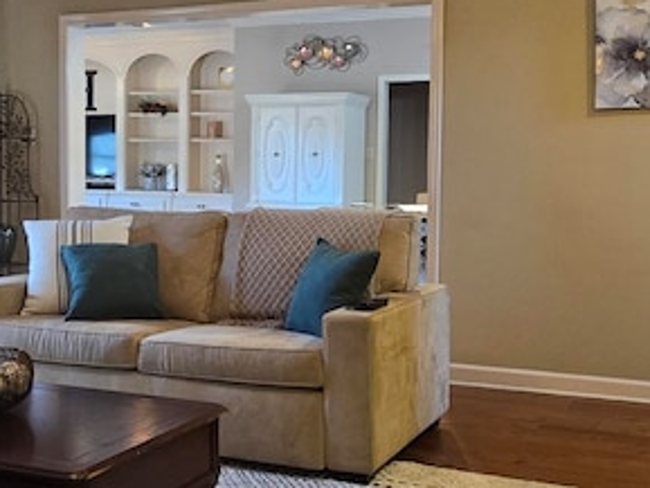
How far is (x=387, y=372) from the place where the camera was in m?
3.53

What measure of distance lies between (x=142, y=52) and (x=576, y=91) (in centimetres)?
624

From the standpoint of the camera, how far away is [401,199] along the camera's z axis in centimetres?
960

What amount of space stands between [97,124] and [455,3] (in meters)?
6.23

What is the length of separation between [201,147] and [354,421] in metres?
7.00

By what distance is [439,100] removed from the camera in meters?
5.16

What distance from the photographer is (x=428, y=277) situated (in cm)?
517

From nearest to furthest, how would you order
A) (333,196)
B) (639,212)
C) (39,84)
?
(639,212)
(39,84)
(333,196)

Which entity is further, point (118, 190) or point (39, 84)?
point (118, 190)

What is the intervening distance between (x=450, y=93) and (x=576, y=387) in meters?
1.61

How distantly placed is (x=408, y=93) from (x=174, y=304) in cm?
569

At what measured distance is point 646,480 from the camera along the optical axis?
357 cm

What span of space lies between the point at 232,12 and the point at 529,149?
1.86m

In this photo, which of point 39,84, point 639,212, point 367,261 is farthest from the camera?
point 39,84

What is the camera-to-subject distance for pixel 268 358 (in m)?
3.52

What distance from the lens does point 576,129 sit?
4.88m

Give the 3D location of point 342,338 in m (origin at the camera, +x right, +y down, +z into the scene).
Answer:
(0.06, 0.32, 3.40)

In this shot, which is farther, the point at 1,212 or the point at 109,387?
the point at 1,212

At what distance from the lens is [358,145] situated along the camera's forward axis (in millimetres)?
9126

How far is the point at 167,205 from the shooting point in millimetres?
9817

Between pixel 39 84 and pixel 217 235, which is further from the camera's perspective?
pixel 39 84

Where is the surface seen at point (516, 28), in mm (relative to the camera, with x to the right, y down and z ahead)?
(947, -1072, 4981)

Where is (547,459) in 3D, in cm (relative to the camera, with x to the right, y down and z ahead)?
(84, 82, 381)
